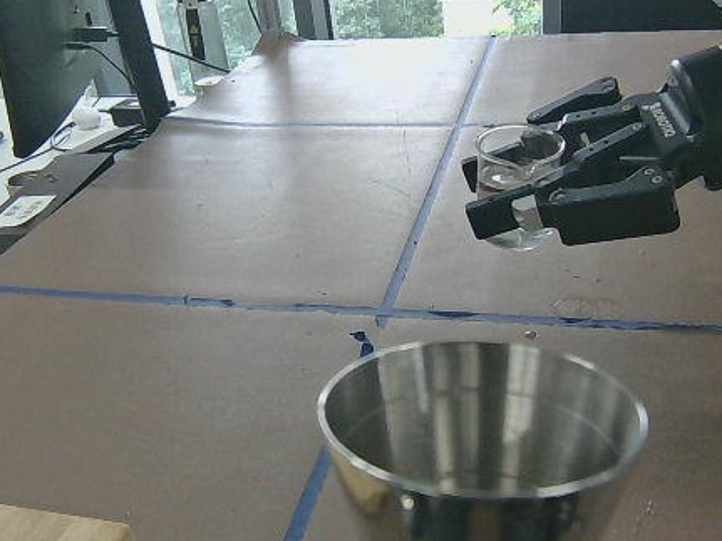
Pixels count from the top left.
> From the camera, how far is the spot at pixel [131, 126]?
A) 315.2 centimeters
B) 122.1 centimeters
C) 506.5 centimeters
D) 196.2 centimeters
B) 122.1 centimeters
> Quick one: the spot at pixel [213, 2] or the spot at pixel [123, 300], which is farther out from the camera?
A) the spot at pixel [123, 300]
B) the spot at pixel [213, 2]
B) the spot at pixel [213, 2]
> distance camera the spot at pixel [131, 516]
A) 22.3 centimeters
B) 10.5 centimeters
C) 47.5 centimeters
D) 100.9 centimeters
C) 47.5 centimeters
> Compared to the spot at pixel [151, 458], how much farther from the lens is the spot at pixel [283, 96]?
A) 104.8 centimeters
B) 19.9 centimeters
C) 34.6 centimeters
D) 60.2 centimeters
D) 60.2 centimeters
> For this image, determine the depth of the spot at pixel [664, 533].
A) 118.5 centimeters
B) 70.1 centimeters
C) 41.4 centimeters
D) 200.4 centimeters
C) 41.4 centimeters
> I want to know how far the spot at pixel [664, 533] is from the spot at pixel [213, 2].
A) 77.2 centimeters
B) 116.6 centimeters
B) 116.6 centimeters
